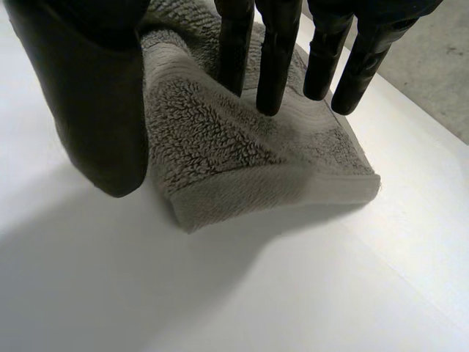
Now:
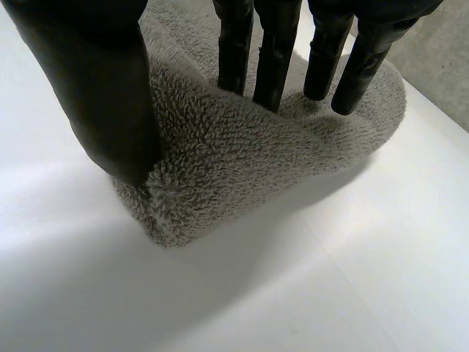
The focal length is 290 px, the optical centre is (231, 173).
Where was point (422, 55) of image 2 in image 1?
out of view
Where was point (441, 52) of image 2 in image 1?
out of view
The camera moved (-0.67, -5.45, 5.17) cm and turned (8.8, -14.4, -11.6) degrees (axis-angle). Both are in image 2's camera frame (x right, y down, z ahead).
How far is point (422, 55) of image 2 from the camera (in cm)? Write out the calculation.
In image 1: out of view, so can't triangulate
Estimated depth ≈ 56.0 cm
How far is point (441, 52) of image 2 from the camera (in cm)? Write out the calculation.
In image 1: out of view, so can't triangulate
Estimated depth ≈ 53.8 cm
